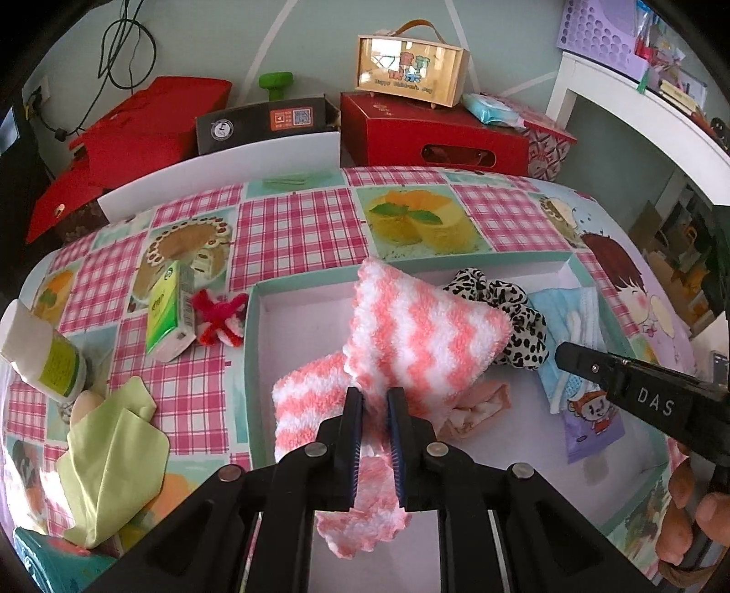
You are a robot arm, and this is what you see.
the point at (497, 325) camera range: 11.1 centimeters
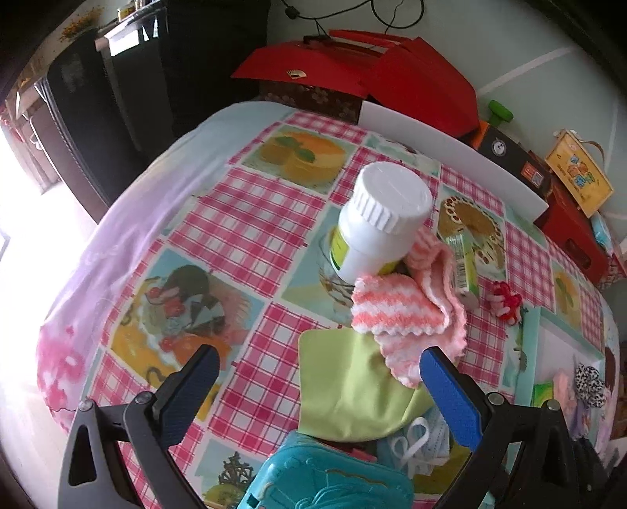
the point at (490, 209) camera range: 28.2 centimeters
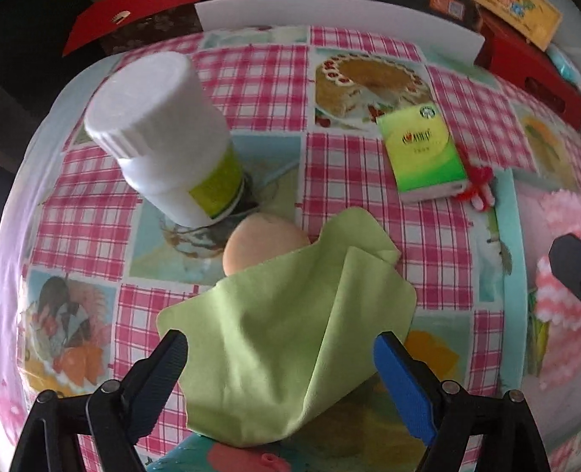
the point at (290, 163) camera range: 17.7 centimeters
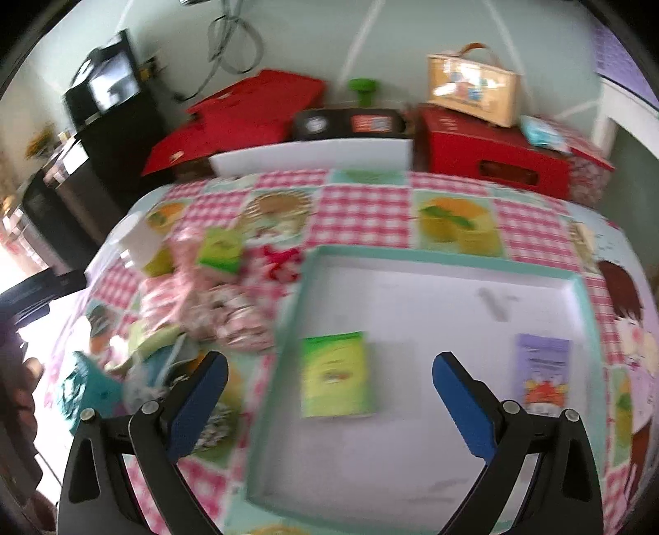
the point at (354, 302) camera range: 23.0 centimeters
